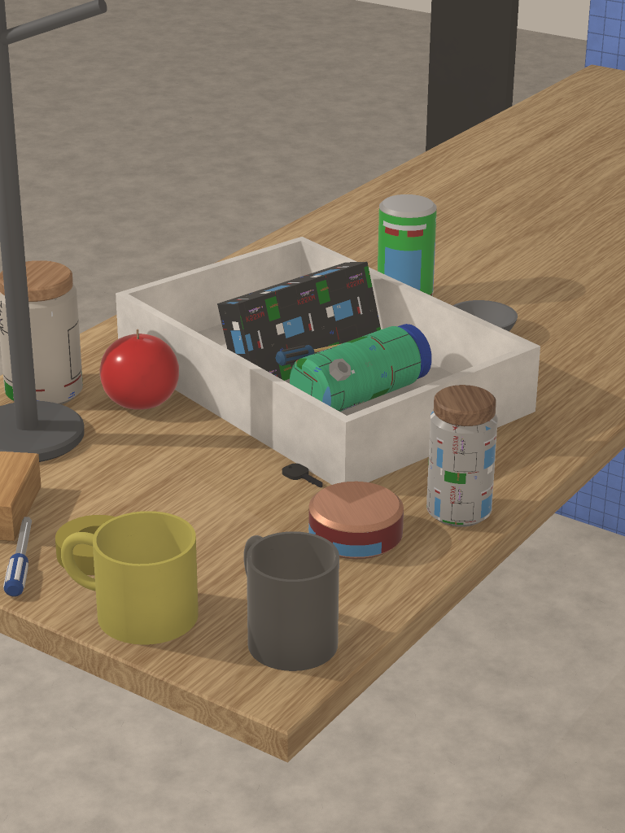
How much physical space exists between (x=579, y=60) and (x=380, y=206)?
14.181ft

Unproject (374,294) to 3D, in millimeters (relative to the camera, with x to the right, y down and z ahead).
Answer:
(69, -136, 1873)

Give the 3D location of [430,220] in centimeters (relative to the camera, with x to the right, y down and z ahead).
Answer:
(13.5, -22.4, 191.5)

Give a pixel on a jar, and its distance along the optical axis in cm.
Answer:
[48,333], 169.6 cm

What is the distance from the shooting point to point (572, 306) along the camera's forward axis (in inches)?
77.72

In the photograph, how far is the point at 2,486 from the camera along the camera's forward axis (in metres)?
1.523

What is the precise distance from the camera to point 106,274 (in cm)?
429.4

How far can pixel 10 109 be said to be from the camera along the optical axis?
59.79 inches

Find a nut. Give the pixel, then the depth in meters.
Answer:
(343, 370), 1.687 meters

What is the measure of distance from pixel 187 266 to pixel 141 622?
303.6cm

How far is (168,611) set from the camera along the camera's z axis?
1366mm

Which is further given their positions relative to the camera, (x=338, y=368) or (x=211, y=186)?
(x=211, y=186)

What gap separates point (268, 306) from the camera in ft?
5.732

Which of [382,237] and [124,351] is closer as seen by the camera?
[124,351]

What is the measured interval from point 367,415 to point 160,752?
3.989ft

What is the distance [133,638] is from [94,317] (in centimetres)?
274.7

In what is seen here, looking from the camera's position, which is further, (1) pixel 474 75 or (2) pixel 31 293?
(1) pixel 474 75

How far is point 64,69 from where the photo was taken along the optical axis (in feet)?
19.333

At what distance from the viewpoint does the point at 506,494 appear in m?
1.591
